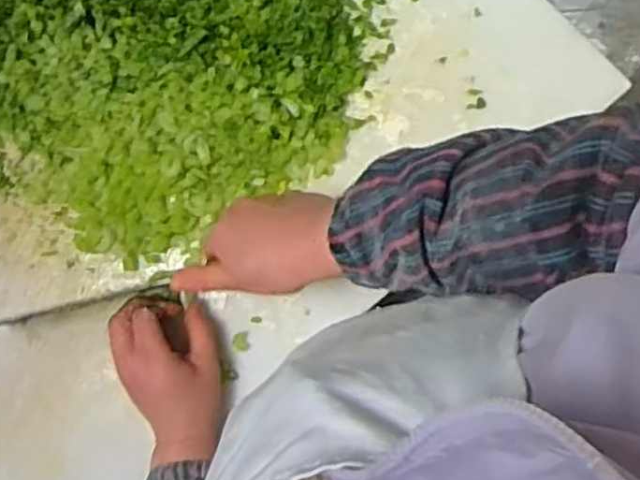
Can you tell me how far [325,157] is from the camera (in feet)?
2.04

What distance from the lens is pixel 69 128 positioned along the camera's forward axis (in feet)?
2.03

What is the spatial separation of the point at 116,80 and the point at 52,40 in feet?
0.22

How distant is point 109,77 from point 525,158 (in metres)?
0.36

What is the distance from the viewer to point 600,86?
2.015 ft

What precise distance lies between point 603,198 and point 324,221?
173 mm

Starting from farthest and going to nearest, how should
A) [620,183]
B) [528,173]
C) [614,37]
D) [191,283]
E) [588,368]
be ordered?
[614,37] > [191,283] > [528,173] > [620,183] > [588,368]

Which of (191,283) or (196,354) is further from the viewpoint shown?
(196,354)

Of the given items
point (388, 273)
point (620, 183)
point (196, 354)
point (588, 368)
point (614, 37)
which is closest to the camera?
point (588, 368)

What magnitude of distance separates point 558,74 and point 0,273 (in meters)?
0.49

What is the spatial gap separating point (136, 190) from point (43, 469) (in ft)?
0.80

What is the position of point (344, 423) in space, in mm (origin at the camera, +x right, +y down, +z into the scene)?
(8, 62, 261)

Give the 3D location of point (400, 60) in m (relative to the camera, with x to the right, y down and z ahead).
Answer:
(0.066, -0.150, 0.626)

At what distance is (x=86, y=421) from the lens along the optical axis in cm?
60.9

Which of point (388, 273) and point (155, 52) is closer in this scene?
point (388, 273)

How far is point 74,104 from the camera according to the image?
0.61 m

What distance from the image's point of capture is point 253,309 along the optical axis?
24.50 inches

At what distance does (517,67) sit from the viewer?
620 mm

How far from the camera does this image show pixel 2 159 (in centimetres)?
62.5

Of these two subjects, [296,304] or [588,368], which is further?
[296,304]

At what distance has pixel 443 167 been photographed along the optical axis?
419mm

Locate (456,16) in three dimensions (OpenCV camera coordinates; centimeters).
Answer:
(11.1, -18.5, 62.4)

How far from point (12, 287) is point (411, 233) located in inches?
14.73
